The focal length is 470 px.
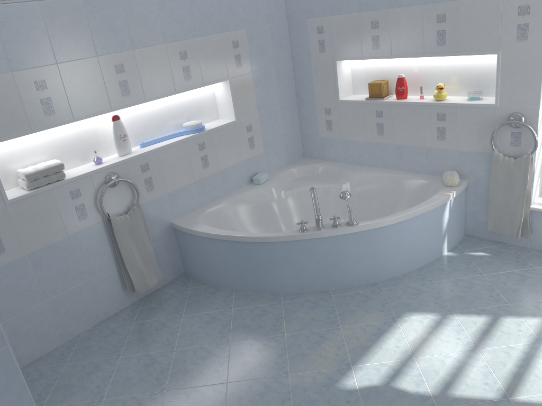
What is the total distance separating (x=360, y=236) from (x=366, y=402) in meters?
1.07

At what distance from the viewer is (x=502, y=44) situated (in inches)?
115

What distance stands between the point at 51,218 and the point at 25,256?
26 cm

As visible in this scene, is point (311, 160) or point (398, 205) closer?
point (398, 205)

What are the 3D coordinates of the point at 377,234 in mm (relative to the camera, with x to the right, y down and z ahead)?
(689, 207, 3033)

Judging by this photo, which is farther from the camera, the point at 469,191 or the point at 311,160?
the point at 311,160

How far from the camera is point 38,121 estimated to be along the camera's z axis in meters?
2.68

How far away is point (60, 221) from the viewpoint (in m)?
2.86

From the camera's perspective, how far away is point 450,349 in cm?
249

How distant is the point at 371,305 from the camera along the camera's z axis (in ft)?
9.63

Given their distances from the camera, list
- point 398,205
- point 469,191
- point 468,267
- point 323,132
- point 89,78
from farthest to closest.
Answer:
point 323,132 > point 398,205 > point 469,191 > point 468,267 > point 89,78

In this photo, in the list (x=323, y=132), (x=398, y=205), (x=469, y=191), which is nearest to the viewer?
(x=469, y=191)

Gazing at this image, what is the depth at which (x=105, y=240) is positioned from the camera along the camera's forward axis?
3.10 meters

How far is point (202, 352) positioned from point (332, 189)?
1.80 metres

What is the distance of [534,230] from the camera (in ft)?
10.5

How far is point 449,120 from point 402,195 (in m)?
0.68

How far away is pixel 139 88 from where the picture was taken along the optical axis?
3.09 meters

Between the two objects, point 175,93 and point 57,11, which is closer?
point 57,11

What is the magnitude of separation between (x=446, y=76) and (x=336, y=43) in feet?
2.92

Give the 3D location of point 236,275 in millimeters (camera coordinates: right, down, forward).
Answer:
(-240, 504, 3249)

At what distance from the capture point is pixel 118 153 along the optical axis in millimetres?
3158

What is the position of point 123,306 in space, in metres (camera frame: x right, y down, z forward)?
(-1.03, 0.73, 3.29)

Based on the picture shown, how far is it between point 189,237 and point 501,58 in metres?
2.38
